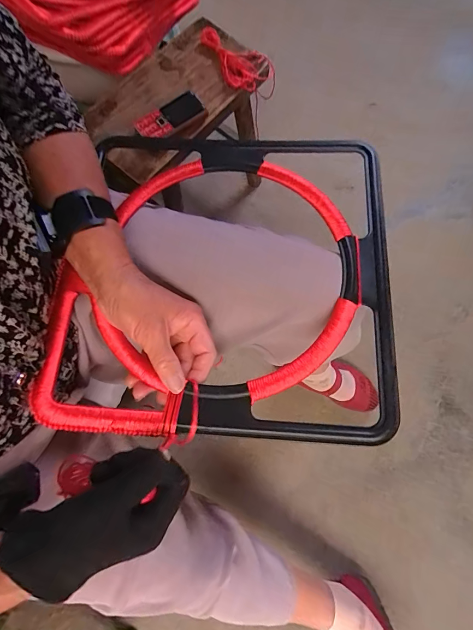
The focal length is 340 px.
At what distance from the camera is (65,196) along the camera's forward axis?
306 mm

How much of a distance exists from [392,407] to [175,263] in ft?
0.804

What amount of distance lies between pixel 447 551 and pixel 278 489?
39.1cm

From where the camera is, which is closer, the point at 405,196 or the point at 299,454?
the point at 299,454

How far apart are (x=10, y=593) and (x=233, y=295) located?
0.285 meters

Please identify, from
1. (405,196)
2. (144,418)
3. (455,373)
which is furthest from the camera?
(405,196)

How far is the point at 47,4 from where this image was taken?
57.3cm

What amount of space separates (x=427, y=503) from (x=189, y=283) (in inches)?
31.20

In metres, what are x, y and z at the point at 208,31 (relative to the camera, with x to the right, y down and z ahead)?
(-0.053, -0.550, 0.657)

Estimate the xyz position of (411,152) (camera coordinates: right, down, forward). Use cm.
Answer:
(57.0, -53.1, 110.7)

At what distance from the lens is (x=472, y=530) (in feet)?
2.501

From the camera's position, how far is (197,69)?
0.671 metres

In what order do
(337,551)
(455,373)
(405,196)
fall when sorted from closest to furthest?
(337,551) < (455,373) < (405,196)

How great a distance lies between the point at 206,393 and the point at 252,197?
2.608 ft

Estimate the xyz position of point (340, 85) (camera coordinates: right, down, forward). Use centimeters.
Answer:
(37.1, -82.0, 121.0)

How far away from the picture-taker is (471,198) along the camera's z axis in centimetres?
100.5

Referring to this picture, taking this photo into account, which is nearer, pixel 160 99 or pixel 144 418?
pixel 144 418

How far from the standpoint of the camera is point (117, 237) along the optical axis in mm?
315

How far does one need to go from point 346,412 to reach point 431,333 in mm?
316

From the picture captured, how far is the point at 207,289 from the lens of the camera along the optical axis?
34.8 cm

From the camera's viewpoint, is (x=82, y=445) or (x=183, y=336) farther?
(x=82, y=445)

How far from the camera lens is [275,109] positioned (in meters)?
1.578

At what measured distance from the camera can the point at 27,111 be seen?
0.979 ft
